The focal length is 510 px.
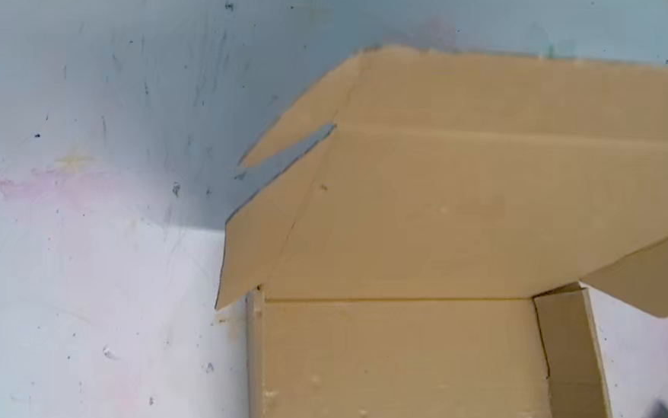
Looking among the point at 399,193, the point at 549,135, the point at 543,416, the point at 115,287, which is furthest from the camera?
the point at 543,416

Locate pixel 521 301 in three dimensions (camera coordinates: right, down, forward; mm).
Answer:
(124, 60, 370)

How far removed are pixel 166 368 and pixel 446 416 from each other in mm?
176

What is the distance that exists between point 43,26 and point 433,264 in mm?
291

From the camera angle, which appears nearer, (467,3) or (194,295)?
(194,295)

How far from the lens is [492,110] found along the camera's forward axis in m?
0.16

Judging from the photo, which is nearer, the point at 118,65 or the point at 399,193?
the point at 399,193

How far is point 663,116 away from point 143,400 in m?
0.27

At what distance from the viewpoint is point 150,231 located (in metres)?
0.31

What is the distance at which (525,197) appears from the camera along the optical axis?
0.22 metres

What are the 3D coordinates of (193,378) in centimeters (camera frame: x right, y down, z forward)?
(-8.5, 9.5, 29.5)

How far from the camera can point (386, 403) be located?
323mm

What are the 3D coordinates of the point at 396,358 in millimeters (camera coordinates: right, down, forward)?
(36, 89, 332)

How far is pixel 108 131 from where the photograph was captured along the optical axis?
0.32 metres

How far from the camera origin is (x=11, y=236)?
28.5 cm

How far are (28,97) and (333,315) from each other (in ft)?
0.78

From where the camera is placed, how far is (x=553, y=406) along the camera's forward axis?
353 mm

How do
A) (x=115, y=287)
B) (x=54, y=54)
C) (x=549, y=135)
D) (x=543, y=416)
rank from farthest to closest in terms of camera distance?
(x=543, y=416)
(x=54, y=54)
(x=115, y=287)
(x=549, y=135)

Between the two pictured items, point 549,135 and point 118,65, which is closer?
point 549,135

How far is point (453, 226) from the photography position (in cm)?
24.0

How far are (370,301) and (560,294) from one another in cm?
12.1

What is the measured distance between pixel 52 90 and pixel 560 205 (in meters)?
0.30

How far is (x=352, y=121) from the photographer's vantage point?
157mm
